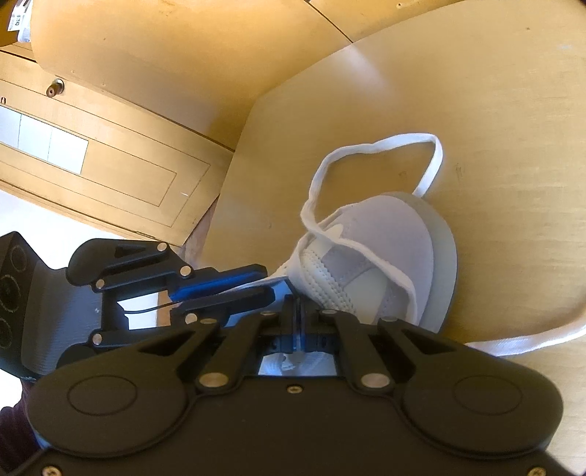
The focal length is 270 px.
The spot at pixel (x=272, y=210) and the spot at pixel (x=474, y=355): which one is nearer to the camera?
=> the spot at pixel (x=474, y=355)
Not the pixel distance, the real one: how far is the spot at pixel (x=169, y=427) from the spot at pixel (x=474, y=355) in mm?
=> 80mm
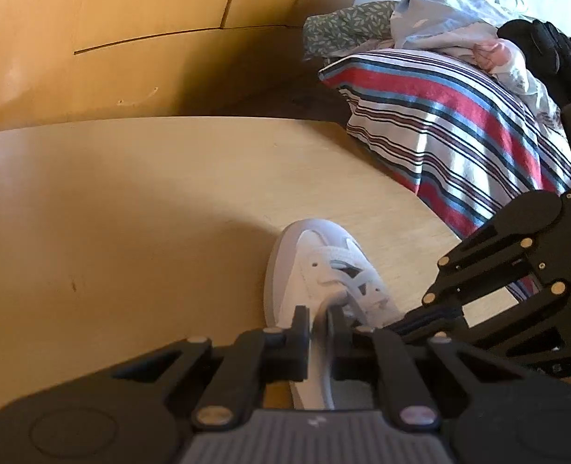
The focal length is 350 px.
The spot at pixel (x=127, y=354) and the spot at pixel (x=200, y=47): which one is nearer to the camera?
=> the spot at pixel (x=127, y=354)
Not the pixel distance, the real one: how far is the spot at pixel (x=245, y=425) from the spot at pixel (x=280, y=306) in mm?
=> 155mm
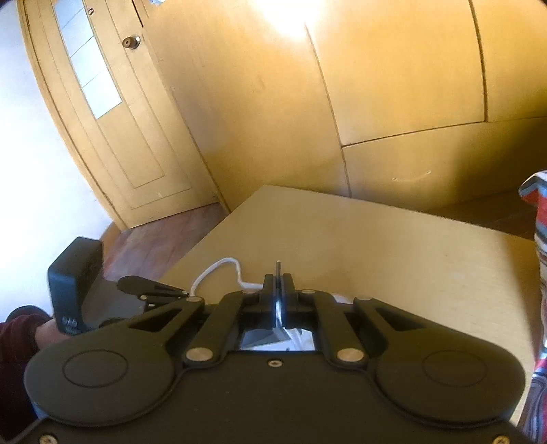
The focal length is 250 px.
The spot at pixel (x=190, y=199) and the spot at pixel (x=418, y=241): which one is nearer to the camera?
=> the spot at pixel (x=418, y=241)
Not the pixel distance, the real one: how far is the spot at pixel (x=466, y=321) from the spot at pixel (x=445, y=89) in mm?
=> 477mm
